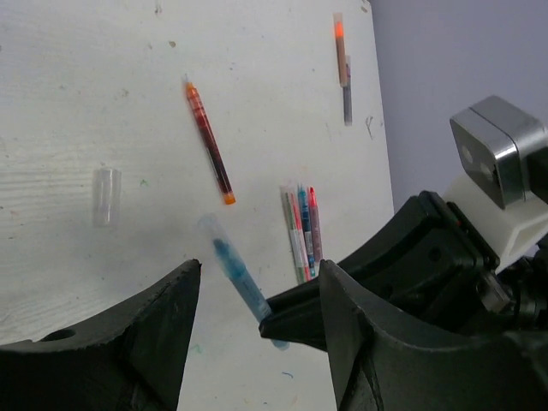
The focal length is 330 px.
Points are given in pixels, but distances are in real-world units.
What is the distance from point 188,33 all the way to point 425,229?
26.2 cm

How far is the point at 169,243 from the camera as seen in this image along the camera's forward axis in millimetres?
272

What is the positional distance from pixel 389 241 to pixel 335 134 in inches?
14.14

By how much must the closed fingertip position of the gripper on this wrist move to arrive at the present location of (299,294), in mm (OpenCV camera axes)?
(20, 27, 53)

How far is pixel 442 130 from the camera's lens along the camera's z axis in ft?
2.26

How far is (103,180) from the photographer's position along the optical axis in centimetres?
23.0

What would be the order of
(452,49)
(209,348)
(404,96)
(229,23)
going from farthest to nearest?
(404,96), (452,49), (229,23), (209,348)

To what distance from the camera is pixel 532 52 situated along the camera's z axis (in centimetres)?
58.8

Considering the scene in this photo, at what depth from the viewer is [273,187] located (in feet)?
1.27

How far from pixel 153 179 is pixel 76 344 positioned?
216mm

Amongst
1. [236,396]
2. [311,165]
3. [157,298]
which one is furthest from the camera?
[311,165]

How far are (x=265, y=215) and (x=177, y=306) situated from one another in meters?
0.26

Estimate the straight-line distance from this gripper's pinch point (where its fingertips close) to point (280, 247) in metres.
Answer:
0.24

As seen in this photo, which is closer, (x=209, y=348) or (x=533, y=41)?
(x=209, y=348)

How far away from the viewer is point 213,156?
12.13 inches

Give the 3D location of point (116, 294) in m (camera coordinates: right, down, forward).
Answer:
(-0.115, 0.061, 0.234)

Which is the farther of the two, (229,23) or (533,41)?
(533,41)

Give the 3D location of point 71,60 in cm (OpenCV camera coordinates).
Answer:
(-13.8, -9.8, 21.9)

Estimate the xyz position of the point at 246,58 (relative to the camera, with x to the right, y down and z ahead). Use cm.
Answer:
(-3.6, -16.2, 36.0)

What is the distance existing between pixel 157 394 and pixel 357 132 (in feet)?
1.84

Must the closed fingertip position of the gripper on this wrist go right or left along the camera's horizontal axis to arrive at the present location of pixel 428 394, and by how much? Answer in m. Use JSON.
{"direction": "right", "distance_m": 0.032}

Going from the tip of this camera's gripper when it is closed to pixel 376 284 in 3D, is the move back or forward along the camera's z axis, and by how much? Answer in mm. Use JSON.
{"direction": "forward", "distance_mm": 32}

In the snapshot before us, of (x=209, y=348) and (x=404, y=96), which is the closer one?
(x=209, y=348)

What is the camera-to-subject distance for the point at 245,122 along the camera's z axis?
13.95 inches

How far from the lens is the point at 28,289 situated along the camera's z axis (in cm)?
19.3

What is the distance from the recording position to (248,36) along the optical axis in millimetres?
366

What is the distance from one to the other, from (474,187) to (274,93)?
0.28 m
